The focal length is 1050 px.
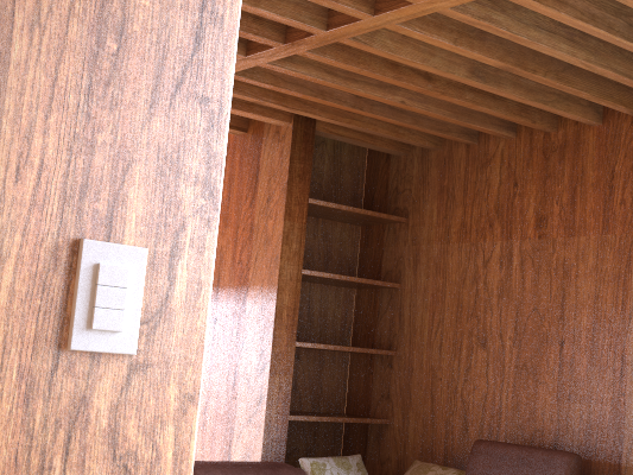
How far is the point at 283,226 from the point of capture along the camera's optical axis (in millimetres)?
5477

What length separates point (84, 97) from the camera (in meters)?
1.23

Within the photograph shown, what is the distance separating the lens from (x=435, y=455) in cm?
554

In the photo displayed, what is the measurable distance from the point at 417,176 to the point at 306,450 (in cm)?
168

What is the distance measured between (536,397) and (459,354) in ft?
1.91

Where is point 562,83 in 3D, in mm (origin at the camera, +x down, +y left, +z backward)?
(-645, -1030, -4345)

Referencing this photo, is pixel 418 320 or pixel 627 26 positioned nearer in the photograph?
pixel 627 26

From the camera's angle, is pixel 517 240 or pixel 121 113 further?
pixel 517 240

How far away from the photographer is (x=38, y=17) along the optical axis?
1.20 meters

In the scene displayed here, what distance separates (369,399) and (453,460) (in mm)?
758

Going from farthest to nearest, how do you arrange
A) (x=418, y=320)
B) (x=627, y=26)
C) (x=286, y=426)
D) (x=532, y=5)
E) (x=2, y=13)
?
1. (x=418, y=320)
2. (x=286, y=426)
3. (x=627, y=26)
4. (x=532, y=5)
5. (x=2, y=13)

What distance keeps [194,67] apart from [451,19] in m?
2.81

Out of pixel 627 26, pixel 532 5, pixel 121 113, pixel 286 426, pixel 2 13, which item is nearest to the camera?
pixel 2 13

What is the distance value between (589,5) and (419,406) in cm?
273

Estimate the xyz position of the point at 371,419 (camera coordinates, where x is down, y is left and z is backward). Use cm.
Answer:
(100, -30, -577)

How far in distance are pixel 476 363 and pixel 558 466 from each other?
0.91m

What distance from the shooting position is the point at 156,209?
127 cm

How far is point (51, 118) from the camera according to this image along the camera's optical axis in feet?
3.94

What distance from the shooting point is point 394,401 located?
5851 mm

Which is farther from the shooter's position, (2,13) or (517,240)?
(517,240)

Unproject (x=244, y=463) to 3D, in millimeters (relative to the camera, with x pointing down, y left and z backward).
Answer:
(1071, 340, -5040)

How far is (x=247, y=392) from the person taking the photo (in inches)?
217

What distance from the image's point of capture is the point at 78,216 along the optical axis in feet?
3.99
